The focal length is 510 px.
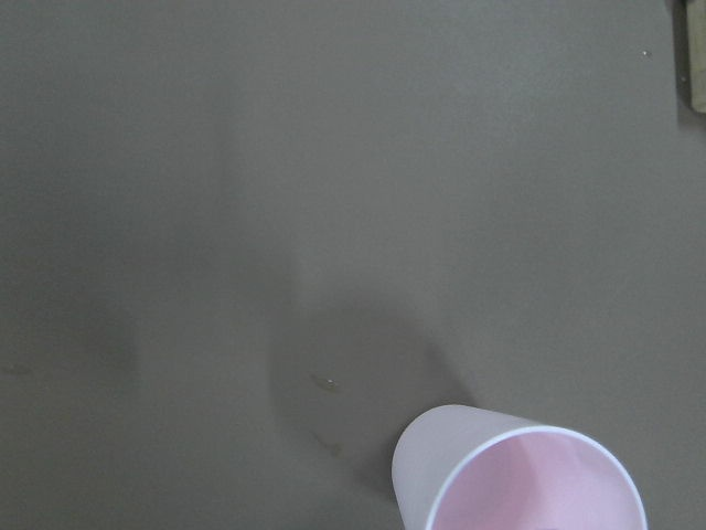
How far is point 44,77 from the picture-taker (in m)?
0.22

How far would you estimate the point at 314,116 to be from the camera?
0.784 ft

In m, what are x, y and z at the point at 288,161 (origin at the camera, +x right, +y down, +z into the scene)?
(-0.030, -0.049, 0.236)

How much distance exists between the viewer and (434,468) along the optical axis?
0.18 metres

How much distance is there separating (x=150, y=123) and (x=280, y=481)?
0.17 metres

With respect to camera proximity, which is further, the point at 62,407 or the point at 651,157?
the point at 651,157

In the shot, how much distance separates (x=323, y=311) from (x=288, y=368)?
0.097ft

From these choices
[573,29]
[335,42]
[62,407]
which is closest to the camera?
[62,407]

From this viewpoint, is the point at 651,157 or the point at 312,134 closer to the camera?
the point at 312,134

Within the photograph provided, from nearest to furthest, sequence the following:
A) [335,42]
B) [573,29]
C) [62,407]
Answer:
1. [62,407]
2. [335,42]
3. [573,29]

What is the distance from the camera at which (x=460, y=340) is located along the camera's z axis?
244mm

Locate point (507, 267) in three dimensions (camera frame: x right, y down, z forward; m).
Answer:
(0.075, 0.000, 0.250)

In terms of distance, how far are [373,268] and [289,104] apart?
0.09 m

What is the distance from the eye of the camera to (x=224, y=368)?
8.91 inches

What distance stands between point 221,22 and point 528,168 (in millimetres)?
162

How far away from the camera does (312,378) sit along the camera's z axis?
0.23m

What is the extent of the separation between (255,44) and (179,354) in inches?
5.70

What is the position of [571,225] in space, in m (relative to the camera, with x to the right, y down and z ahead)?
(0.109, -0.021, 0.257)

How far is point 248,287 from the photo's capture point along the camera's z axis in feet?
0.76

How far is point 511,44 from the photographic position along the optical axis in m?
0.26

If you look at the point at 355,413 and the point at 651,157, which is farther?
the point at 651,157

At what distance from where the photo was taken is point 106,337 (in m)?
0.22

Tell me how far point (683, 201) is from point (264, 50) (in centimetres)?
22.6
